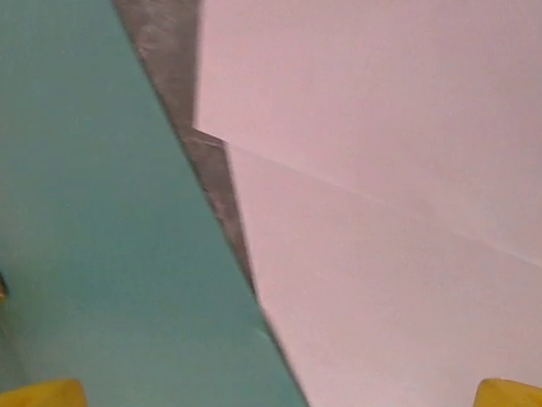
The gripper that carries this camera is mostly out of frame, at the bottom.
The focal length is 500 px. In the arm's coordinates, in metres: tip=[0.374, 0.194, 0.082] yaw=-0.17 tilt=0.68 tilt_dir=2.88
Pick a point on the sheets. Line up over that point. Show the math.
Sheets: at (439, 105)
Where the gripper would land: (416, 278)
Error right in the picture: about 0.001 m
Error up in the picture: about 0.048 m
Picture right, in the arm's axes = (cos(yaw), sin(yaw)) = (cos(-0.17), sin(-0.17)) = (0.986, -0.169)
Picture up, in the arm's axes = (-sin(yaw), cos(yaw)) = (0.169, 0.986)
Move = error right * picture right + error up * picture up = 0.001 * (0.986, -0.169) + 0.048 * (0.169, 0.986) = (0.009, 0.047) m
Goal = tip + move = (0.374, 0.194) + (0.009, 0.047) = (0.383, 0.241) m
Distance to move = sqrt(0.009^2 + 0.047^2) = 0.048 m
Lined up already (within 0.02 m)? 0.048 >= 0.02, so no
